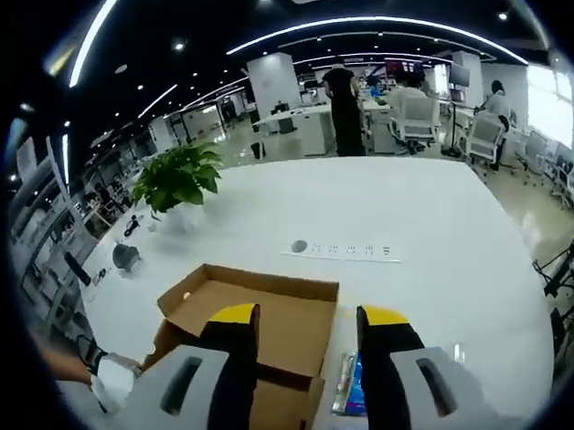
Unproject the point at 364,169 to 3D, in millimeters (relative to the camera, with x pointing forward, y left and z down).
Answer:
(733, -315, -191)

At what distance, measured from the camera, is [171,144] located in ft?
18.642

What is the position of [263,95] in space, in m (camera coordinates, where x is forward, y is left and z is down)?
(4.784, 0.739, -3.466)

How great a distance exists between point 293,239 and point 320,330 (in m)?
0.281

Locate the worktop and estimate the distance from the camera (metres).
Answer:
[408, 225], 0.431 metres

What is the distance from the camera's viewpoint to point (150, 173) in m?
0.510

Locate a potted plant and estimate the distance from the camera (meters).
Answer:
(176, 178), 0.543 meters

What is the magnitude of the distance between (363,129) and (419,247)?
2645 mm

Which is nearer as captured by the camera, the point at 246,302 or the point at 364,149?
the point at 246,302

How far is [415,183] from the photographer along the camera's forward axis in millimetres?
573

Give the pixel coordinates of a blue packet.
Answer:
[354, 393]

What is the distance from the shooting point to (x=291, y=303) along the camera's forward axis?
1.032 ft

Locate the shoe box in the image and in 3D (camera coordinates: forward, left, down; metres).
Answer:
(292,328), at (0.257, -0.006, 0.172)

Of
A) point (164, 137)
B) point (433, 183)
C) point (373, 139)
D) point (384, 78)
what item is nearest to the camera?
point (433, 183)

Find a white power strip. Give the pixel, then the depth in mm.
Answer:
[348, 249], 428 mm

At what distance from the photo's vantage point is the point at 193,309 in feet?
0.988

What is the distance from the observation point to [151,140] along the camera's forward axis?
204.08 inches

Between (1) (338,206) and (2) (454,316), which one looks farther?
(1) (338,206)

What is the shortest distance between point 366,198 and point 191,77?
572.5 centimetres

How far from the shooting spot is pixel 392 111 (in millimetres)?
2153

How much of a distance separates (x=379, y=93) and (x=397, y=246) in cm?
541.7

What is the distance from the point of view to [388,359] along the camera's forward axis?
4.8cm
